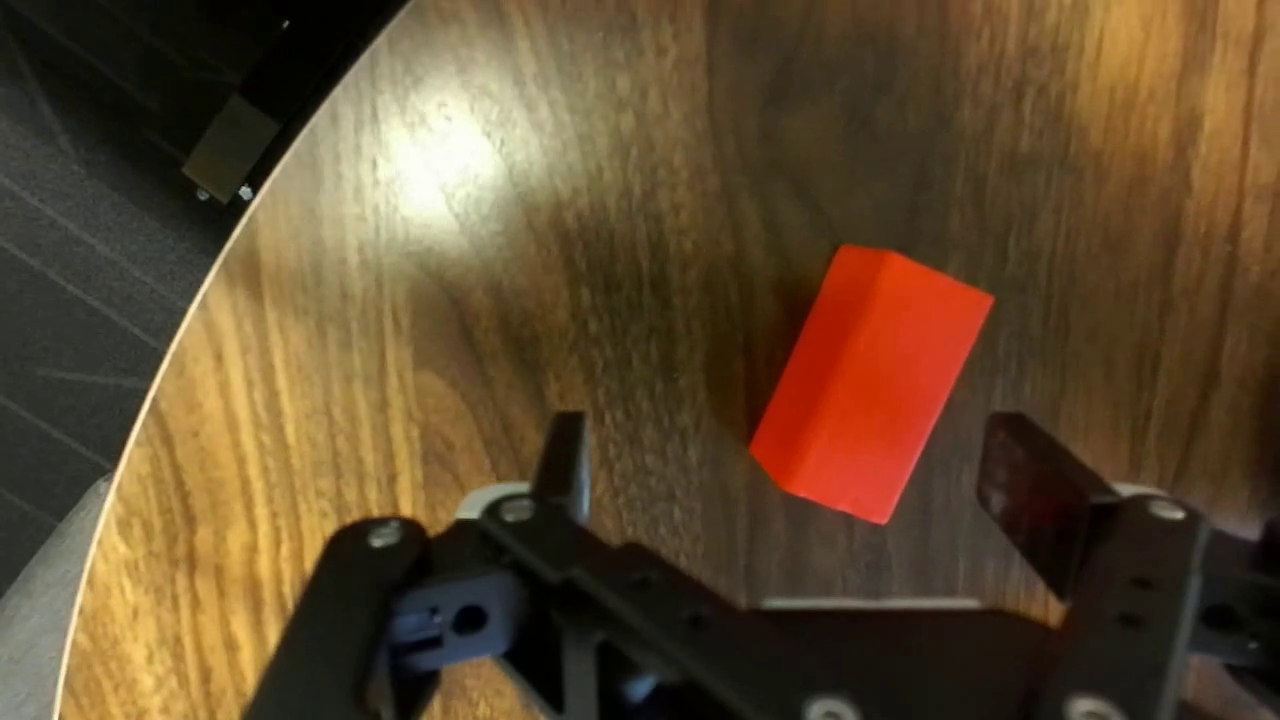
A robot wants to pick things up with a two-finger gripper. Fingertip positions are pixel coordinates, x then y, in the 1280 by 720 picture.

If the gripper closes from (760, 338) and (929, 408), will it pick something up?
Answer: Yes

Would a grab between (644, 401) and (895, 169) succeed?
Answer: No

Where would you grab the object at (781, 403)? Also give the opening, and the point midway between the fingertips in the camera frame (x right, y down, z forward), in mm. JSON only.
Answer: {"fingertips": [[699, 362], [985, 379]], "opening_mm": 78, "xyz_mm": [52, 2, 192]}

